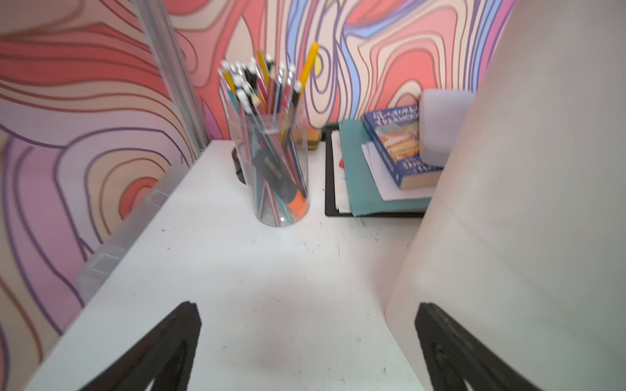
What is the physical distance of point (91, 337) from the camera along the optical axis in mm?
215

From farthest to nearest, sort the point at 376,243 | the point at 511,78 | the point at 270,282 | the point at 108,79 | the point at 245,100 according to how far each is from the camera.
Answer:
1. the point at 108,79
2. the point at 376,243
3. the point at 270,282
4. the point at 245,100
5. the point at 511,78

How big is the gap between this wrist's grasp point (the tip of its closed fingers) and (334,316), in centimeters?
14.3

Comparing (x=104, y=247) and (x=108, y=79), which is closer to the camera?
(x=104, y=247)

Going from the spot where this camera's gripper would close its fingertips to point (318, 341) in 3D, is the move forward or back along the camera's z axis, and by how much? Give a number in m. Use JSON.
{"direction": "forward", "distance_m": 0.110}

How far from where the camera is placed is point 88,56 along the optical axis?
0.919 feet

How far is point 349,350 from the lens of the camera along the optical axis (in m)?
0.20

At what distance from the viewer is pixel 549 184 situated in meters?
0.08

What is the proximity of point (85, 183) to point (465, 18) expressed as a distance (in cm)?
61.3

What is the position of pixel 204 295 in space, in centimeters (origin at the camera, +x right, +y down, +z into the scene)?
(-12.0, 10.6, 24.0)

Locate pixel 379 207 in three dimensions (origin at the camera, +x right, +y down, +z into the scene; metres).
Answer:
(0.086, 0.019, 0.288)

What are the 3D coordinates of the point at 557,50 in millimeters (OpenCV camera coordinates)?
(84, -46, 76)

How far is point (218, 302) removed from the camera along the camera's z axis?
234 mm

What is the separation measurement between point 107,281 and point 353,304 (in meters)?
0.28

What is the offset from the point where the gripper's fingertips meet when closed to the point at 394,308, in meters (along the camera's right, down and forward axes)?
(0.072, 0.047, 0.102)

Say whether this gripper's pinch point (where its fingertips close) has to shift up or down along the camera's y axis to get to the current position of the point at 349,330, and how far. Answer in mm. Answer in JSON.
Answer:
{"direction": "down", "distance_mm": 74}

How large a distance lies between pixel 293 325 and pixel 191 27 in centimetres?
47.6

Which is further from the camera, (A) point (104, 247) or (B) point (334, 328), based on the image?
(A) point (104, 247)

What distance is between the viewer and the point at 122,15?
325 millimetres

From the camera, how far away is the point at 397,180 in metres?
0.31

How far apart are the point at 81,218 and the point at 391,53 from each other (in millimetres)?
528

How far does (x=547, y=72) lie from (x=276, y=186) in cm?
23.3

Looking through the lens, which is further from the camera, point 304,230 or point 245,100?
point 304,230

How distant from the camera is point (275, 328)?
214 mm

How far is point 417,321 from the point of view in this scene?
0.329 ft

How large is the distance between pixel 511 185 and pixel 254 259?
9.79 inches

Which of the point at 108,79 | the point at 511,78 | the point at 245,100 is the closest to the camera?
the point at 511,78
